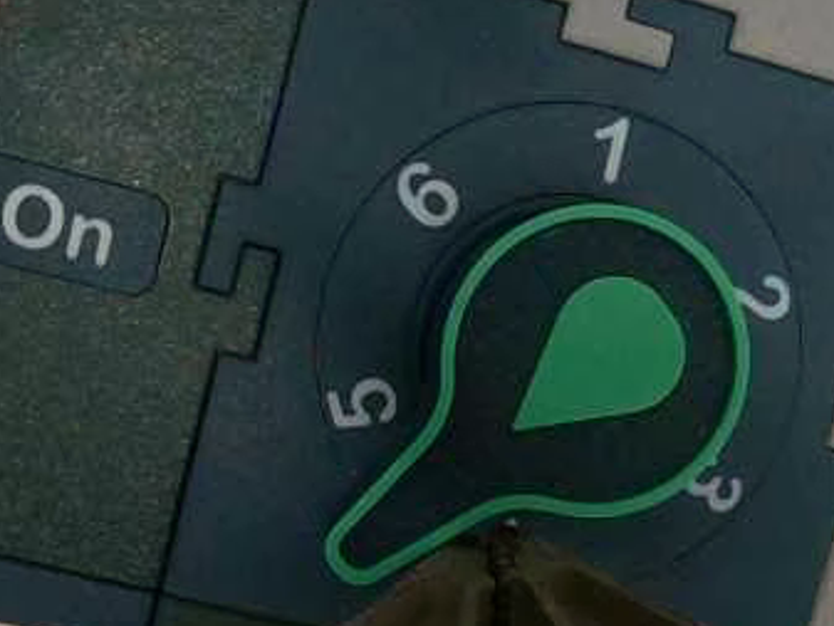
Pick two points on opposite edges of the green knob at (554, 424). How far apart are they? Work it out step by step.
Physical size: about 3.7 cm
Edge pixels: (439, 364), (680, 490)
Size in the image = sqrt((680 - 439)^2 + (490 - 364)^2) = 272 px
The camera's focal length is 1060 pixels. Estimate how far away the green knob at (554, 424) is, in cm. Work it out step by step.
Distance = focal length * physical size / size in the image = 1060 * 3.7 / 272 = 14.4 cm
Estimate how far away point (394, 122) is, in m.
0.15
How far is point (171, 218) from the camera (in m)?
0.15
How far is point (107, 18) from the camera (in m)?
0.15
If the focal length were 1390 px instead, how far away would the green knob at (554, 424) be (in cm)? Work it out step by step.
Distance = focal length * physical size / size in the image = 1390 * 3.7 / 272 = 18.9 cm
